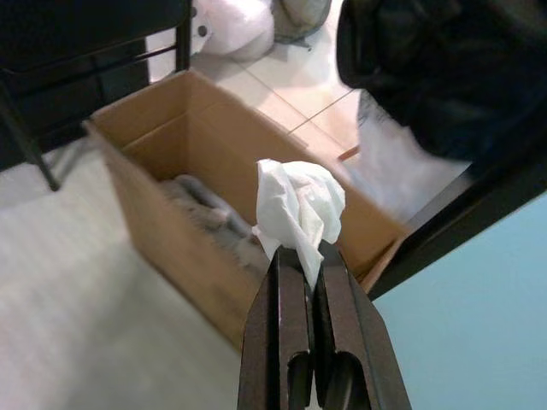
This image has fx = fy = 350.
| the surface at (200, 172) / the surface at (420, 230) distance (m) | 0.47 |
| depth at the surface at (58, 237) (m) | 0.81 |
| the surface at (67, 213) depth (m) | 0.84 |
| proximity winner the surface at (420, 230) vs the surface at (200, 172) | surface at (420, 230) |
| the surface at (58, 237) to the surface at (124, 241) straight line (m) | 0.15 |
